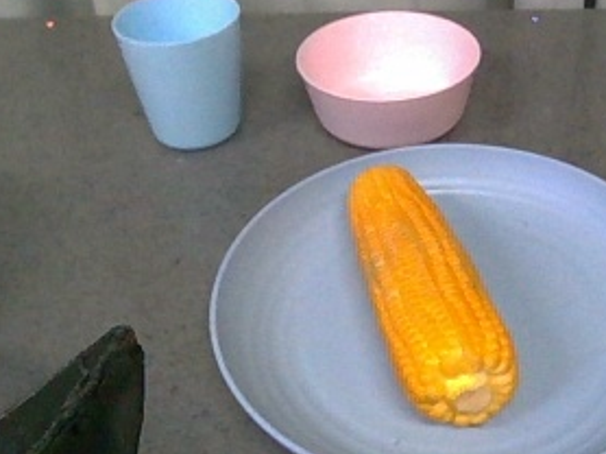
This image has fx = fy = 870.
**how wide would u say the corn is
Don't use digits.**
forty-eight millimetres

